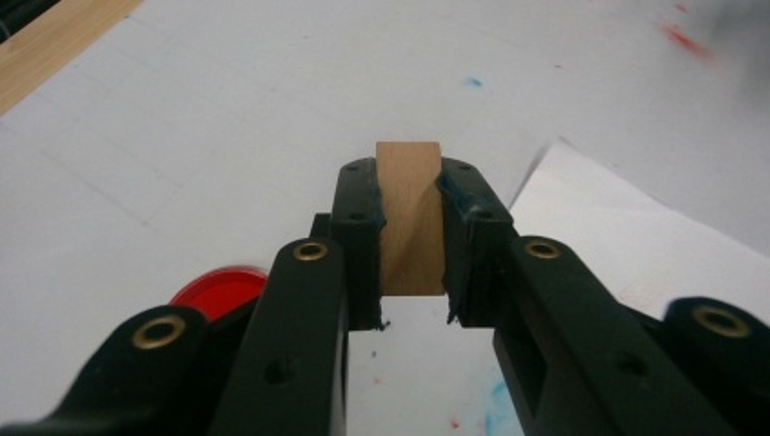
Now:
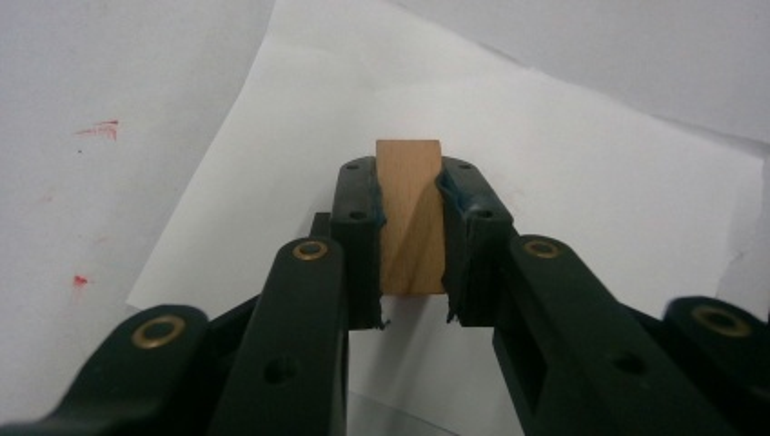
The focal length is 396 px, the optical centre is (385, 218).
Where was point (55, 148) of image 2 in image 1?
hidden
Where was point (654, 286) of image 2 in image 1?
hidden
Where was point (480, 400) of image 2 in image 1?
hidden
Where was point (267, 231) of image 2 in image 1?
hidden
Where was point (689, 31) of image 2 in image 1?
out of view
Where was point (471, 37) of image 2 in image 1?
[640, 189]
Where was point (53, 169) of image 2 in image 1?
hidden
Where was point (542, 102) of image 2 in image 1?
[680, 228]
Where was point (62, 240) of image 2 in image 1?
hidden
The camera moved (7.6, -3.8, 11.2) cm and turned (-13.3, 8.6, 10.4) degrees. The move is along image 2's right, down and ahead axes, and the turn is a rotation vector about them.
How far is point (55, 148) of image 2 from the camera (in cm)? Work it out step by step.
In image 1: hidden, so can't triangulate
Estimated depth ≈ 11.1 cm
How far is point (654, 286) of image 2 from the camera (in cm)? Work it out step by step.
In image 1: hidden, so can't triangulate
Estimated depth ≈ 11.1 cm
